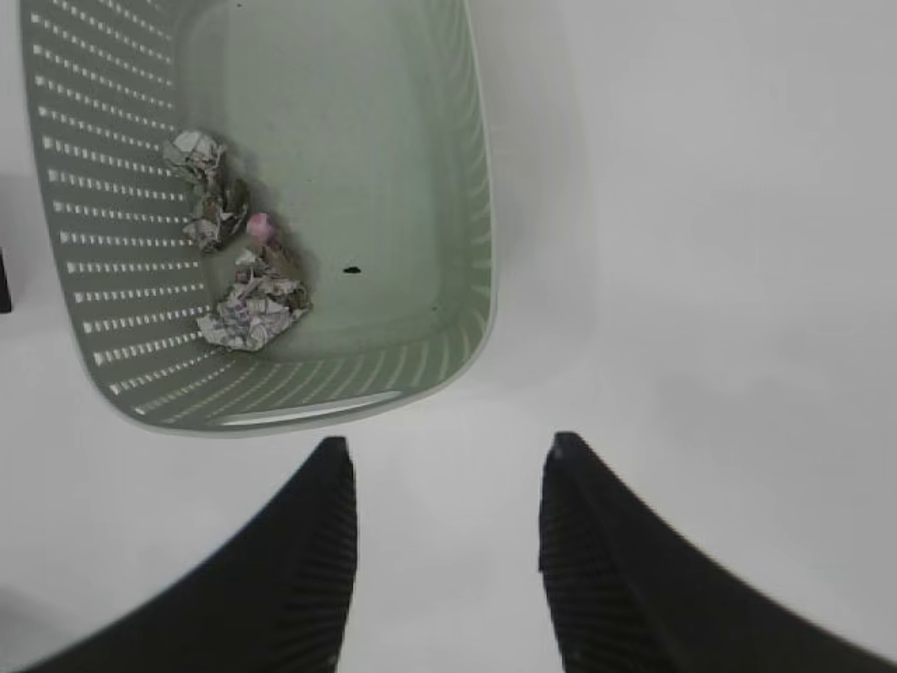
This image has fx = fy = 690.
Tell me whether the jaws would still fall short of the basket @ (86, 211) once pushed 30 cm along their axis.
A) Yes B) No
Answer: B
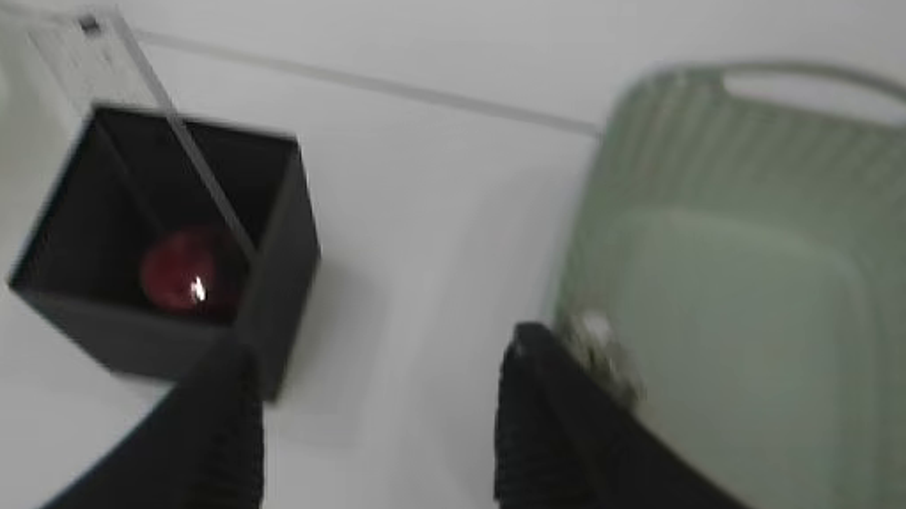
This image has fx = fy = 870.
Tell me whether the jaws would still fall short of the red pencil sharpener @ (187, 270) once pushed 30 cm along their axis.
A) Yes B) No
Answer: B
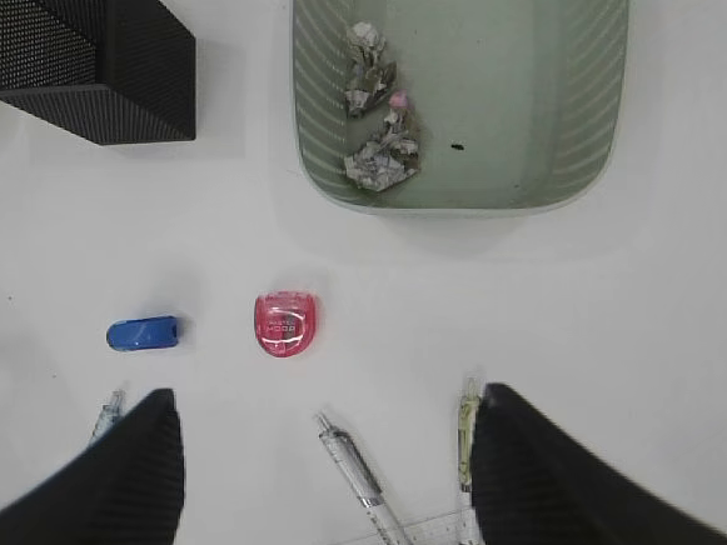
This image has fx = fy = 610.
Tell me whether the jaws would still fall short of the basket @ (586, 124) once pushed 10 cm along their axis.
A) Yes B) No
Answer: A
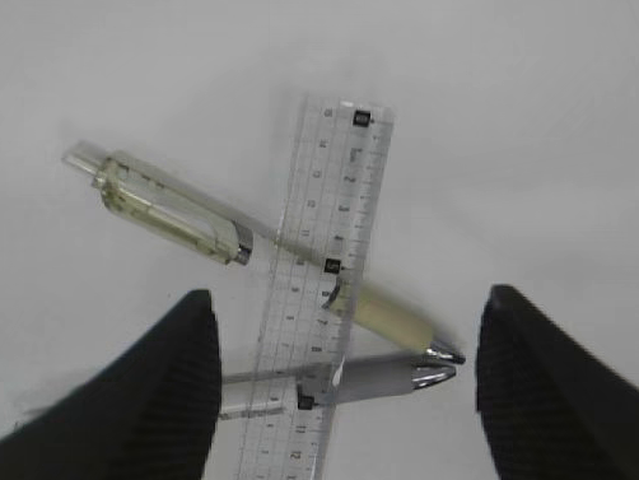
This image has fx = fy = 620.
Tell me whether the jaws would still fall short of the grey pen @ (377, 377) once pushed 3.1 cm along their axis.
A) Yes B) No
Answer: A
